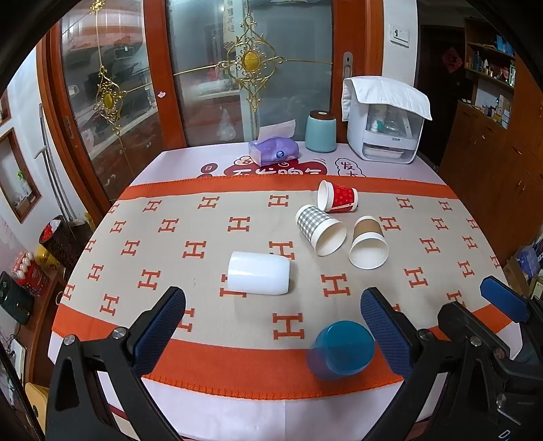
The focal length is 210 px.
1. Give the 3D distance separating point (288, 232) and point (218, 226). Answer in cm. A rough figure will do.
Around 15 centimetres
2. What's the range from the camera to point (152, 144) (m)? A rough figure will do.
Around 0.93 metres
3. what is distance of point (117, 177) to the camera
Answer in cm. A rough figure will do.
Around 106 centimetres
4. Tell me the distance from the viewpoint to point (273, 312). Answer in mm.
Around 309 millimetres
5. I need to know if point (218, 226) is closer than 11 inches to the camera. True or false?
False
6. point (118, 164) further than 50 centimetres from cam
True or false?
True
